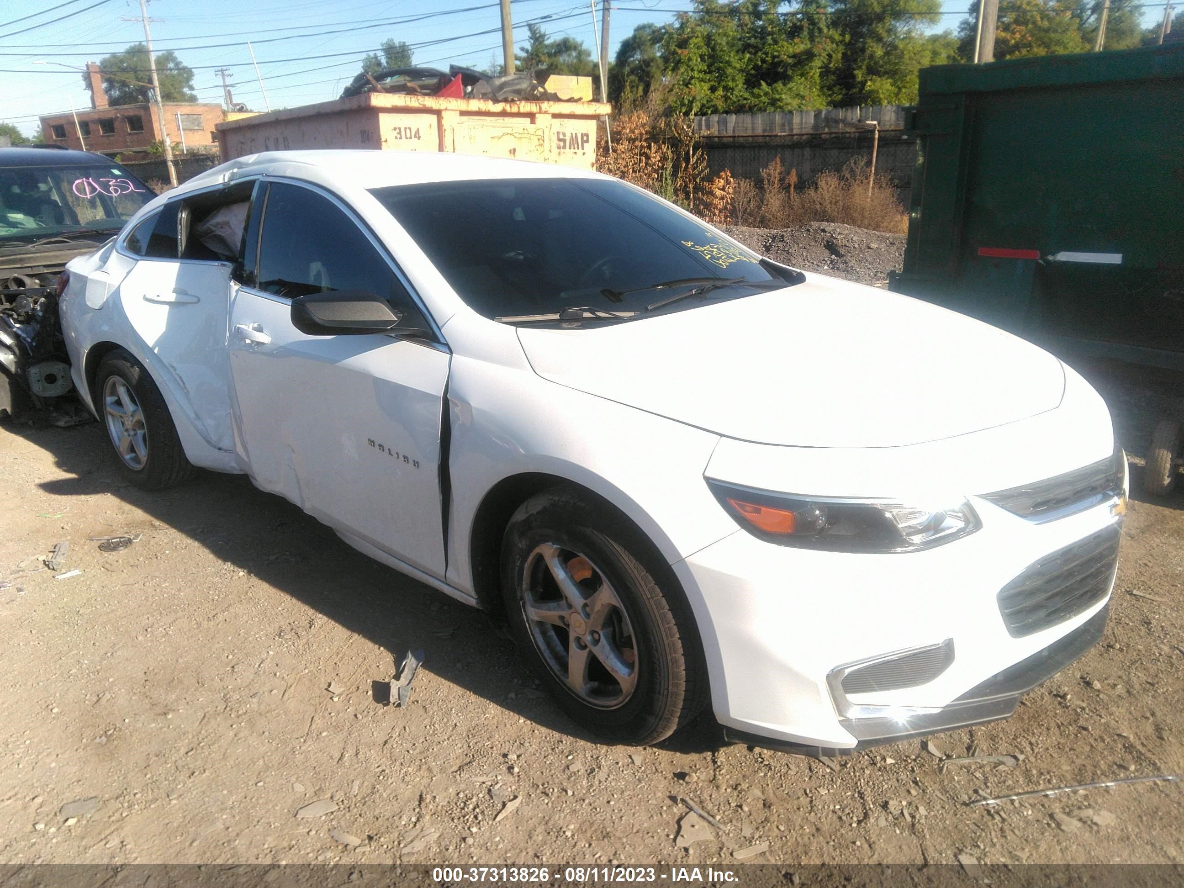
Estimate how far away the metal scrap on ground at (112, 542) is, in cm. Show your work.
Edges: (91, 539), (140, 535)
True size ≈ 23.8 cm
Size in pixels = √((140 − 91)² + (539 − 535)²) = 49 px
Focal length ≈ 930 px
Distance from the camera = focal length × true size ÷ size in pixels = 930 × 23.8 ÷ 49 = 451.7 cm
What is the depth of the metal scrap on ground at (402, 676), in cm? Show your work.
Edges: (409, 650), (387, 705)
True size ≈ 20.7 cm
Size in pixels = √((409 − 387)² + (705 − 650)²) = 59 px
Distance from the camera = focal length × true size ÷ size in pixels = 930 × 20.7 ÷ 59 = 326.3 cm
